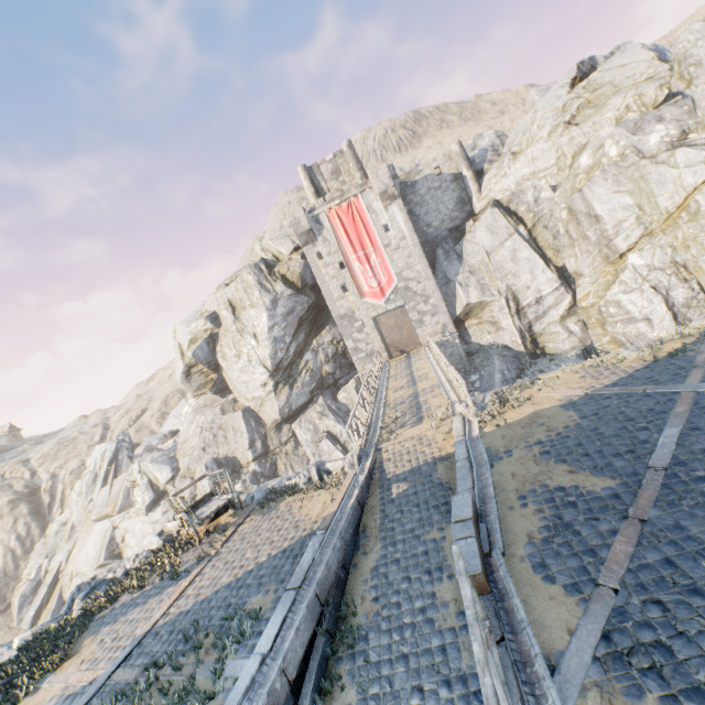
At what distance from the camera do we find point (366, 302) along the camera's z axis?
98.6 ft

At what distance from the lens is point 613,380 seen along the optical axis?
1030 cm

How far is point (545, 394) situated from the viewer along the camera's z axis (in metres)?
11.3

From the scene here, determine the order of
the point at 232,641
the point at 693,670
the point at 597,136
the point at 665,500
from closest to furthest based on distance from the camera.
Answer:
the point at 693,670 < the point at 665,500 < the point at 232,641 < the point at 597,136

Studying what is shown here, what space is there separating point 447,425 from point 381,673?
23.3 feet

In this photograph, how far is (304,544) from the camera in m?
8.98

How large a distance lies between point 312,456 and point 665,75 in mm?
34734

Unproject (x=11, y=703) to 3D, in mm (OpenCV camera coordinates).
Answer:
(-7462, 7679, 7715)

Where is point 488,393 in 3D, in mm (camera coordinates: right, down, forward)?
(4689, 1424, 12148)

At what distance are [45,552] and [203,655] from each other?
41.6m

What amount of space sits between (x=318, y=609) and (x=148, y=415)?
2235 inches

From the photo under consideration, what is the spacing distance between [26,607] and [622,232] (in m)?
53.1

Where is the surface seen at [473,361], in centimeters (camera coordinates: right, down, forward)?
(1003, 78, 2930)

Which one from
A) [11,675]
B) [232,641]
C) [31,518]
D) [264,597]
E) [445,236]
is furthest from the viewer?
[31,518]

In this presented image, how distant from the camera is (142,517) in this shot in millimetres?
31859

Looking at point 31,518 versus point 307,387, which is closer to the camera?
point 307,387

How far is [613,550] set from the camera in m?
5.27

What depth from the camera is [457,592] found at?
695cm

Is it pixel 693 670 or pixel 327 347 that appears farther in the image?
pixel 327 347

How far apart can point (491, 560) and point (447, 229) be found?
29.7 m

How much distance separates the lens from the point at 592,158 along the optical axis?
22.7 metres

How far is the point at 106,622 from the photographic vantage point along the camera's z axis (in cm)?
947
